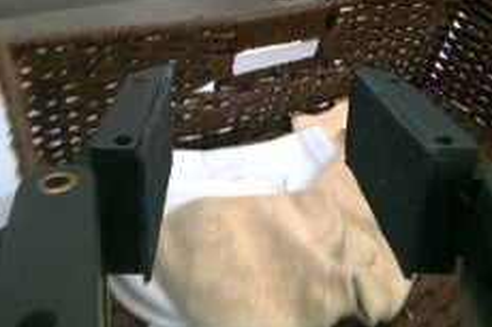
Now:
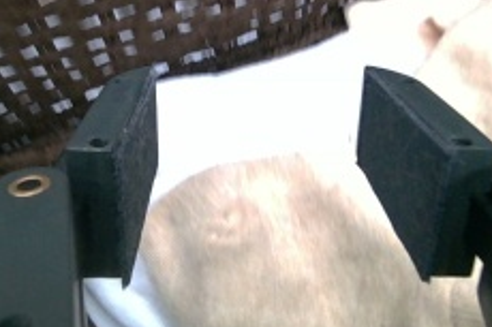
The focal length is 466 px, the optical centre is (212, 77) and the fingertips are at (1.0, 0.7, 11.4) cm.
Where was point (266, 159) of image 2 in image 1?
[233, 197]
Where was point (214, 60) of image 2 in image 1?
[201, 142]
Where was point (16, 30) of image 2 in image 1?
[88, 103]
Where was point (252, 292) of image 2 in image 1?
[220, 267]
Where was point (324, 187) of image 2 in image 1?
[266, 215]
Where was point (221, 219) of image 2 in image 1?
[205, 225]
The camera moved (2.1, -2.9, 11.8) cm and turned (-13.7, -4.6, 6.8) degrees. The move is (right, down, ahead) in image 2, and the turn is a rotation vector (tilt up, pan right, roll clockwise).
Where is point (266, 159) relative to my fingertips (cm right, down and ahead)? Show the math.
In image 1: (233, 197)
Lens distortion: small
Corrected for the turn = (233, 197) rotated by (13.7, 4.6, -6.8) degrees = (277, 78)
Parallax in y = 78 − 159 = -81 px
Pixels from centre = 78 − 77 = 1 px
Depth = (focal length × move down − pixels from centre × move ahead) ÷ parallax = (466 × (-2.9) − 1 × 11.8) ÷ (-81) = (-1351.4 − 11.8) ÷ (-81) = -1363.2 ÷ (-81) = 16.8 cm
Right of the camera = (x − centre x) × depth ÷ focal length = (266 − 212) × 16.8 ÷ 466 = 1.9 cm
Down from the camera = (y − centre y) × depth ÷ focal length = (159 − 77) × 16.8 ÷ 466 = 3.0 cm
From the fingertips = (right, down, depth) − fingertips = (1.9, 3.0, 16.8) − (1.0, 0.7, 11.4) = (0.9, 2.3, 5.4) cm
Between the fingers? no
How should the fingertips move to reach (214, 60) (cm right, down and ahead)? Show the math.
In image 1: (201, 142)
Lens distortion: small
Corrected for the turn = (201, 142) rotated by (13.7, 4.6, -6.8) degrees = (240, 29)
Parallax in y = 29 − 60 = -31 px
Pixels from centre = 29 − 77 = -48 px
Depth = (focal length × move down − pixels from centre × move ahead) ÷ parallax = (466 × (-2.9) − (-48) × 11.8) ÷ (-31) = (-1351.4 − (-566.4)) ÷ (-31) = -785 ÷ (-31) = 25.3 cm
Right of the camera = (x − centre x) × depth ÷ focal length = (214 − 212) × 25.3 ÷ 466 = 0.1 cm
Down from the camera = (y − centre y) × depth ÷ focal length = (60 − 77) × 25.3 ÷ 466 = -0.9 cm
From the fingertips = (right, down, depth) − fingertips = (0.1, -0.9, 25.3) − (1.0, 0.7, 11.4) = (-0.9, -1.6, 13.9) cm
Between the fingers? no
